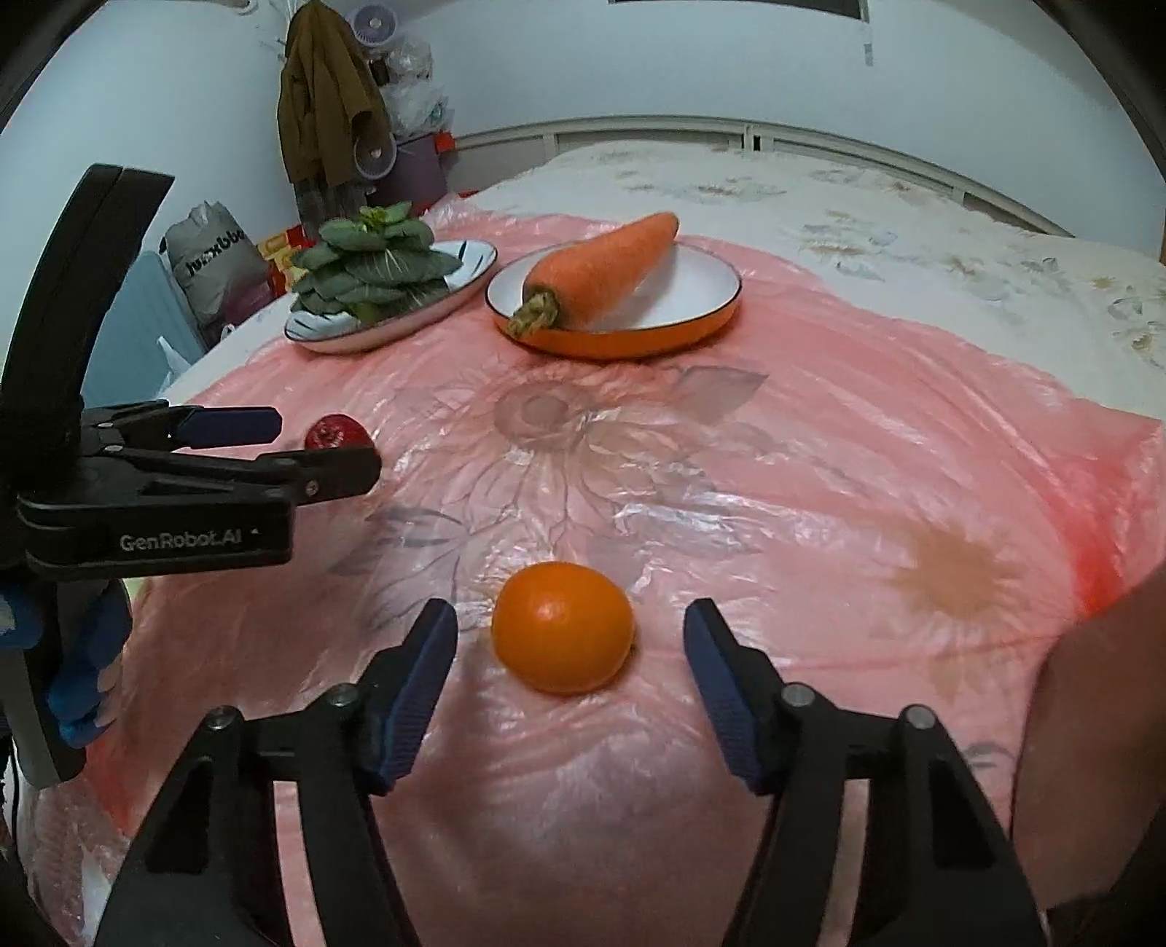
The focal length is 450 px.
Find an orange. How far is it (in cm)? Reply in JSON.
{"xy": [565, 626], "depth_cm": 11.5}
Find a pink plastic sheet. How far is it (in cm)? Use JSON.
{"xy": [896, 508], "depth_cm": 14.6}
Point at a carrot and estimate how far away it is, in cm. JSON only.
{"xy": [576, 284], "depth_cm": 22.5}
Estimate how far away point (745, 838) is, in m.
0.09
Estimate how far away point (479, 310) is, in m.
0.29
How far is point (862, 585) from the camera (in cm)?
13.0
